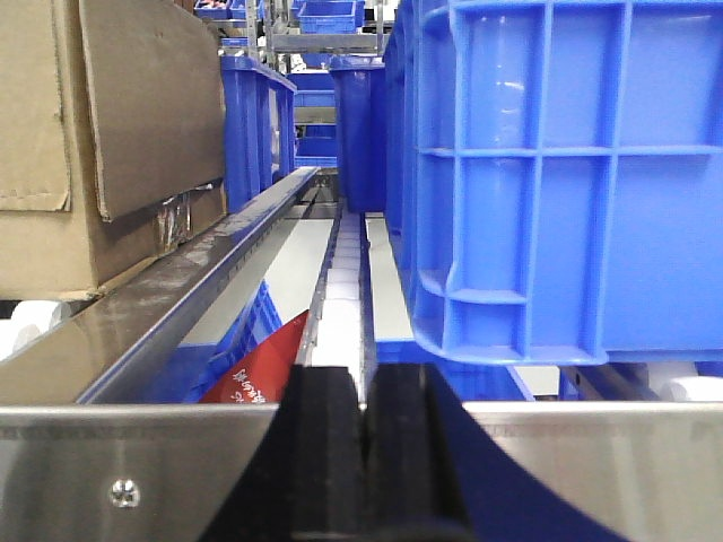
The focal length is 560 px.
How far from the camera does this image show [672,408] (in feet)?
0.588

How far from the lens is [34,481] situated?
16.7cm

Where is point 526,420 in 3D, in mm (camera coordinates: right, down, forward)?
(52, 53, 175)

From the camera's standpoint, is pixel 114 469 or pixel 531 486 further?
pixel 114 469

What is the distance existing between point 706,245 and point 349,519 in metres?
0.216

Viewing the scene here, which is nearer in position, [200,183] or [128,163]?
[128,163]

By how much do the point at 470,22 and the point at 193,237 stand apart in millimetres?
318

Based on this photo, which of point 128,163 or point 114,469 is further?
point 128,163

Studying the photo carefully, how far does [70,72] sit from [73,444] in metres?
0.202

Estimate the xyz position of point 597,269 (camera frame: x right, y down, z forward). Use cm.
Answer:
(9.4, 0.7, 22.3)

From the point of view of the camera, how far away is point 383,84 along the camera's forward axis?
1.984 feet

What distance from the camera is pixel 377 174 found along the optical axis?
646mm

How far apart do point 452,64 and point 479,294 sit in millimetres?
91

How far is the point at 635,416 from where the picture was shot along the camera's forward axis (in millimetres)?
177

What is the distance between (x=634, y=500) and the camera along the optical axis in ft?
0.584

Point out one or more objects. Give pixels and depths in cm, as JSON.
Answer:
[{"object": "rail", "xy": [134, 470], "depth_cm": 16.6}]

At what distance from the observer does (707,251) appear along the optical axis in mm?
228

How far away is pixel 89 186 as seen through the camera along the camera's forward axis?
309mm
